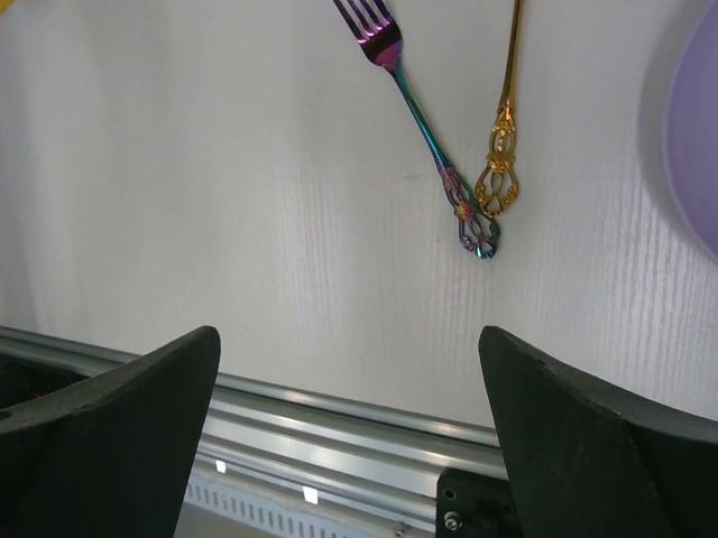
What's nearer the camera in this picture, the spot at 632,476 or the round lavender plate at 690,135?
spot at 632,476
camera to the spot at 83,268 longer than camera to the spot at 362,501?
Yep.
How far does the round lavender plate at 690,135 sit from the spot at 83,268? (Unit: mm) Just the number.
507
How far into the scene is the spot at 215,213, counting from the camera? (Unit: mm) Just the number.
360
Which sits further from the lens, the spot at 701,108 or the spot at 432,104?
spot at 432,104
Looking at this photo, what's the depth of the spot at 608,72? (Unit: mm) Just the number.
233
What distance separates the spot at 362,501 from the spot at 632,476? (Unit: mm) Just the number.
338
